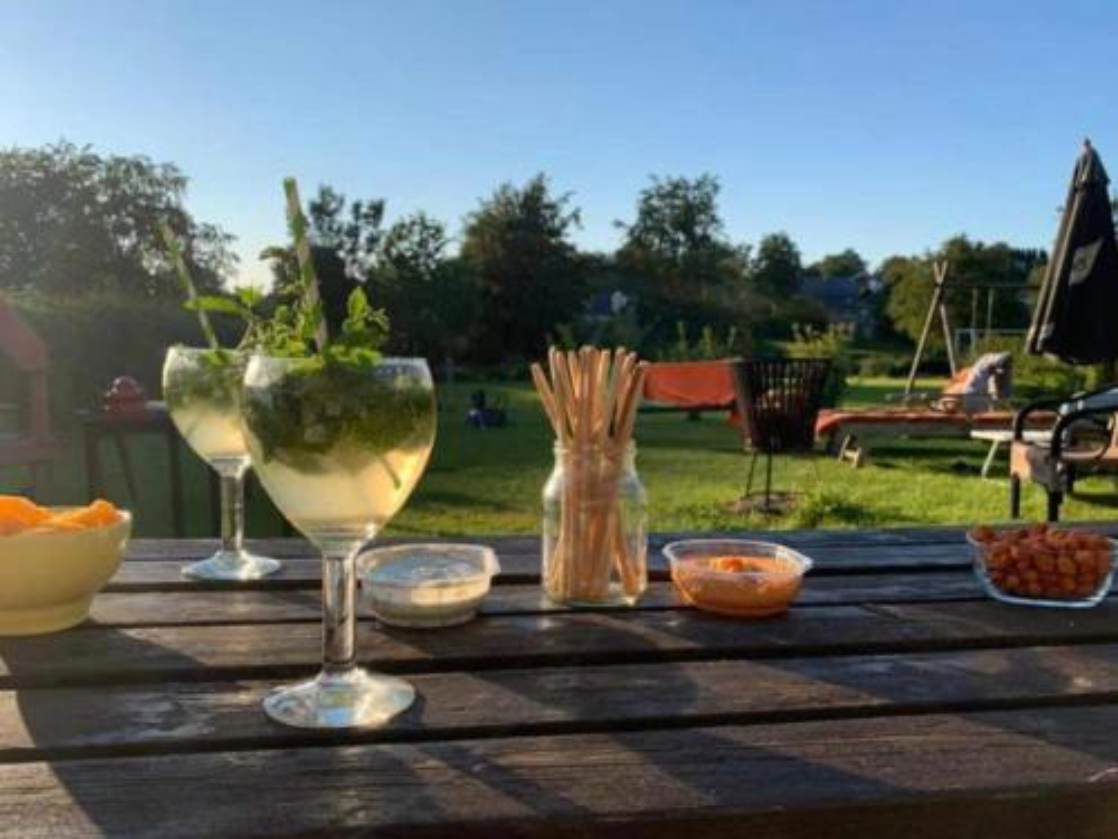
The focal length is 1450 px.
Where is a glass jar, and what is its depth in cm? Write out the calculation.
Position in the image: (595, 526)
Edges: (595, 446), (595, 605)
Span in pixels = 605 - 446 = 159 px
True span ≈ 12.3 cm
Distance = focal length × true span / span in pixels = 1450 × 12.3 / 159 = 112.2 cm
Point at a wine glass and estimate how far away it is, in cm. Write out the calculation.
Position in the image: (340, 500)
Edges: (336, 361), (336, 728)
Span in pixels = 728 - 361 = 367 px
True span ≈ 22.6 cm
Distance = focal length × true span / span in pixels = 1450 × 22.6 / 367 = 89.3 cm
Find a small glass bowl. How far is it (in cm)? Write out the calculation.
Position in the image: (736, 582)
Edges: (671, 569), (799, 582)
Span in pixels = √((799 - 671)² + (582 - 569)²) = 129 px
True span ≈ 9.8 cm
Distance = focal length × true span / span in pixels = 1450 × 9.8 / 129 = 110.2 cm
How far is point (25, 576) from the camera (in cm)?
101.7
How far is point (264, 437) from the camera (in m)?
0.889
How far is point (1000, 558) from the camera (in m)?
1.168
